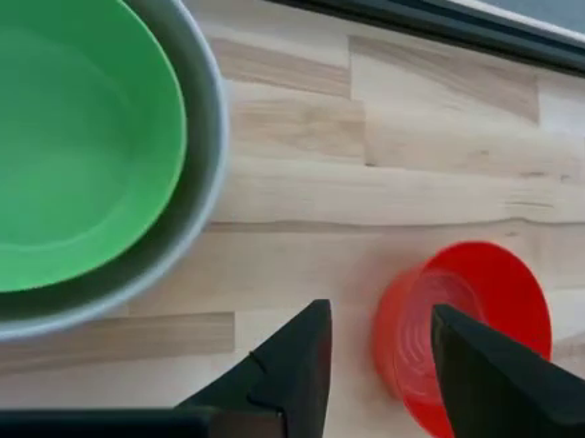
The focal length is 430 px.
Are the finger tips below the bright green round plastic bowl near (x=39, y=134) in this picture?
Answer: yes
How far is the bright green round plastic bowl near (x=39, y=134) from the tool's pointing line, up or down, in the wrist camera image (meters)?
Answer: 0.036 meters up
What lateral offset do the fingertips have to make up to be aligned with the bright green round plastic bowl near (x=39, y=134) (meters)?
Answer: 0.149 meters left
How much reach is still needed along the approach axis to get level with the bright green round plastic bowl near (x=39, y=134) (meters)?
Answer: roughly 0.104 meters
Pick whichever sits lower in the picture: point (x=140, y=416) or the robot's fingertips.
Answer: point (x=140, y=416)
